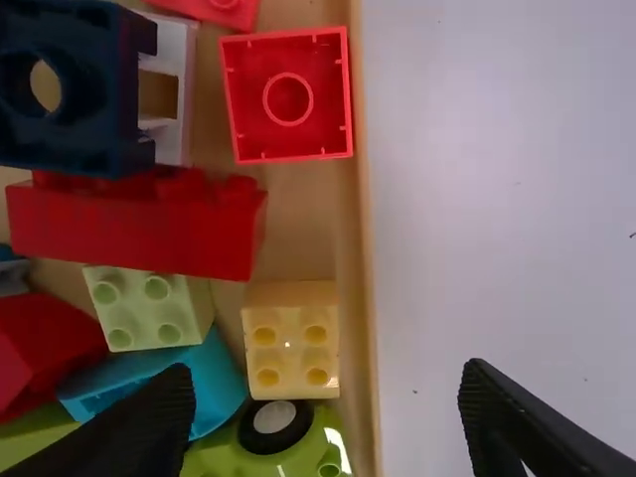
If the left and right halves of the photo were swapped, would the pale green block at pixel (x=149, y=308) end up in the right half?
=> yes
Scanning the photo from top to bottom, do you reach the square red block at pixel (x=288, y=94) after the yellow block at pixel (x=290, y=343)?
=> no
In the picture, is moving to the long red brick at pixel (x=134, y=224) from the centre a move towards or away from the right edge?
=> away from
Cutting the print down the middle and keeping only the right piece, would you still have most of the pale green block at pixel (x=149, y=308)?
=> no
